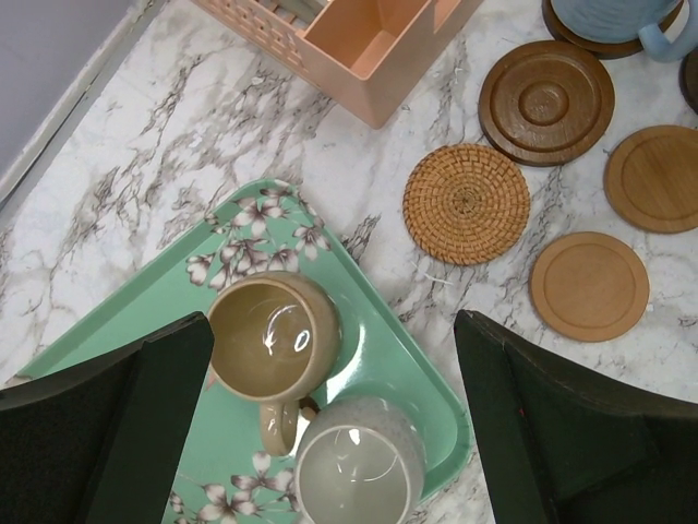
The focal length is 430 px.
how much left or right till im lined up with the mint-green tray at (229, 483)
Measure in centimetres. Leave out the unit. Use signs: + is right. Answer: -10.3
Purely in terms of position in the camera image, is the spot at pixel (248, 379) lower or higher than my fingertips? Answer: lower
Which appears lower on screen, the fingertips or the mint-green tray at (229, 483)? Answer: the mint-green tray at (229, 483)
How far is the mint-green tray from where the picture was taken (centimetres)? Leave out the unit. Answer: 37.8
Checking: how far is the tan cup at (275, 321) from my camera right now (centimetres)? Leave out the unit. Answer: 37.5
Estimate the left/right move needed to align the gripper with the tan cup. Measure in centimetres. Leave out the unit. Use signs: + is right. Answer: -6.0
